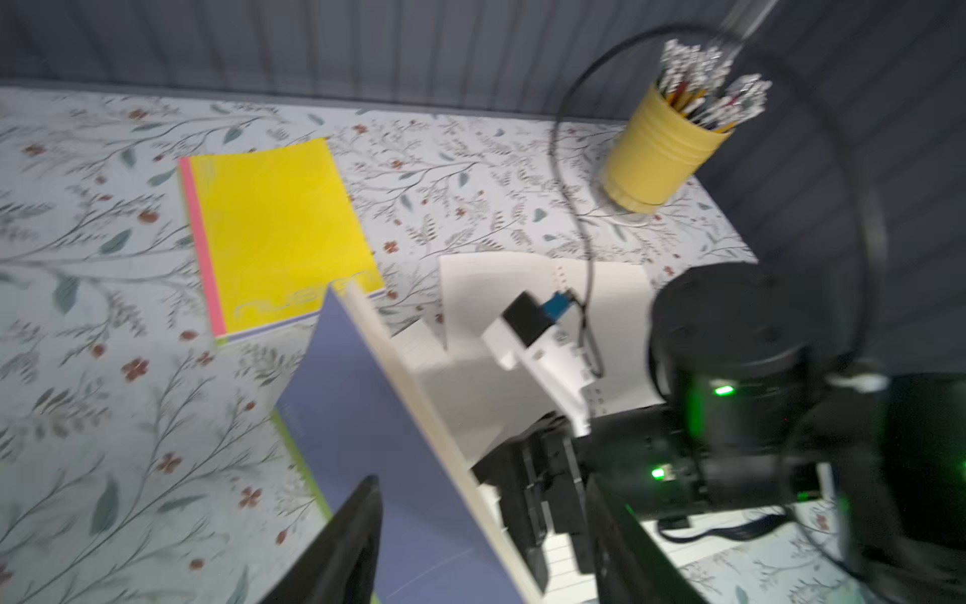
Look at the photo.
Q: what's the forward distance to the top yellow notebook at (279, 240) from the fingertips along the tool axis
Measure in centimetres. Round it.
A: 27
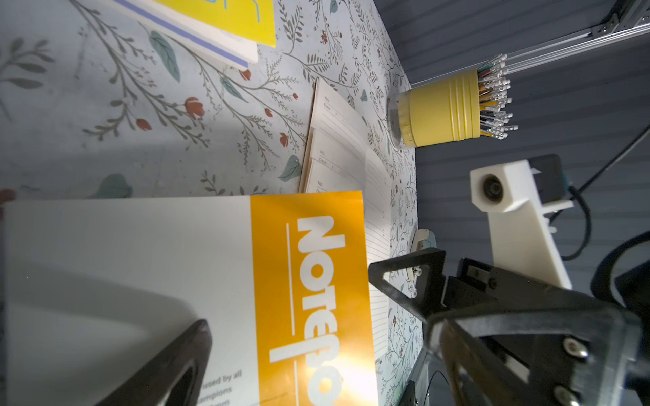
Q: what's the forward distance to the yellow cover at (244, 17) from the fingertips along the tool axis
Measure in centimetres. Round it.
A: 10
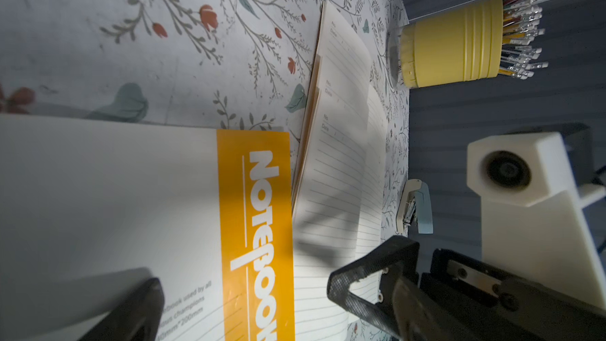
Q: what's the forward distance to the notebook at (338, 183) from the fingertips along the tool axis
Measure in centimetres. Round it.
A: 13
